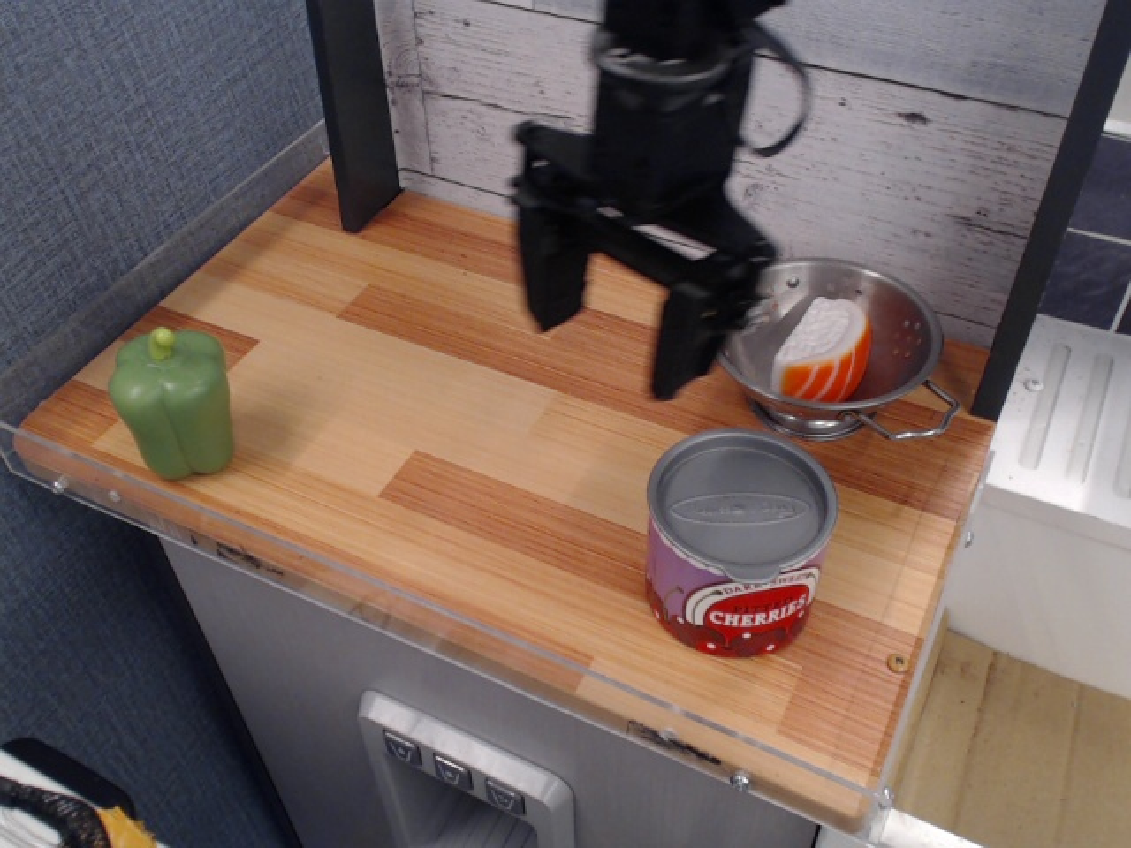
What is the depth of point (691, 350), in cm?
34.0
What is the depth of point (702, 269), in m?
0.331
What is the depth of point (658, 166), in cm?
31.8
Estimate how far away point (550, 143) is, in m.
0.356
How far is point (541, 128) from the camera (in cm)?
36.4
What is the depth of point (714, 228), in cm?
32.3
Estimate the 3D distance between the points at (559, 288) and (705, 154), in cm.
7.7
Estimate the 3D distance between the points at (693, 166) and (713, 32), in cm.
4.2
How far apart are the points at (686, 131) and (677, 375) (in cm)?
7.7
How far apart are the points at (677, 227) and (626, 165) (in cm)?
2.4
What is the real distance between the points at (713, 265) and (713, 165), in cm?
3.6
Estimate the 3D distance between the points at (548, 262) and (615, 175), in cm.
5.1
